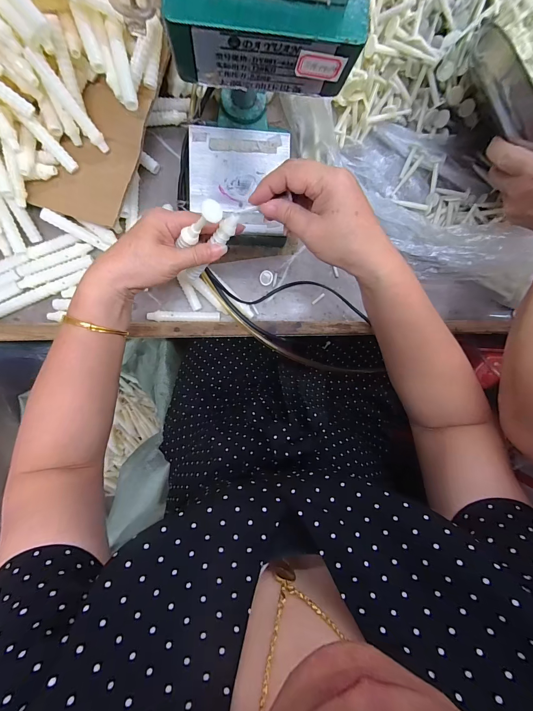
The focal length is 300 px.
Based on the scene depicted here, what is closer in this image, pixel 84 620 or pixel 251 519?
pixel 84 620

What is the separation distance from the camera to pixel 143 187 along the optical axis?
38.9cm

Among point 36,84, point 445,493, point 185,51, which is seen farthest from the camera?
point 36,84

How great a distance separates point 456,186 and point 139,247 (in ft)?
1.466

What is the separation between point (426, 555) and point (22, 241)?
50.9cm

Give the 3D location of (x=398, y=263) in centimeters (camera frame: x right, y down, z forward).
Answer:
(11.3, -7.9, 25.4)

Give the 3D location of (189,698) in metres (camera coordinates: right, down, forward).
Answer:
(-0.040, 0.179, 0.155)

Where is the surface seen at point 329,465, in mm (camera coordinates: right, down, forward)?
(70, 123, 331)

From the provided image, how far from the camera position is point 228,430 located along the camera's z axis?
37.4cm

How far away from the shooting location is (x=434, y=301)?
0.449 metres

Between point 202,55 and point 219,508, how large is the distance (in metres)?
0.264

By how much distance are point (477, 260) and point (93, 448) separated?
1.631 feet

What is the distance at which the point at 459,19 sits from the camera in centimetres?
35.6

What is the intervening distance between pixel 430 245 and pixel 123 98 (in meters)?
0.393

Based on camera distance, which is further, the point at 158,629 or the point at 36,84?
the point at 36,84

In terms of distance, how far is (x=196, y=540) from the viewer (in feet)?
0.665

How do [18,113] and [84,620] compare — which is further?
[18,113]

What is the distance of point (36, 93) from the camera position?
31.2 centimetres

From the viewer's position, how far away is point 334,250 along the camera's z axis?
249mm

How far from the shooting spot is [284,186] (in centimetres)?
24.4

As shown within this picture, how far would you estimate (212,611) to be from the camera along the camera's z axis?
185 mm

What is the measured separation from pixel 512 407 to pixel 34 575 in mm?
397

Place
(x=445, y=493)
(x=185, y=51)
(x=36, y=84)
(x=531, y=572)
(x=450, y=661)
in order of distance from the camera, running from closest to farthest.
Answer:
(x=185, y=51), (x=450, y=661), (x=531, y=572), (x=445, y=493), (x=36, y=84)
